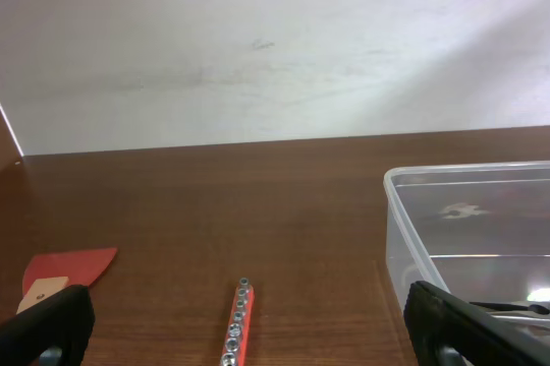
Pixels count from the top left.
Which side of the fingers is the red socket rail on, and how far over?
left: 1.0 cm

What's the approach distance from the fingertips to the red socket rail?
10.6 cm

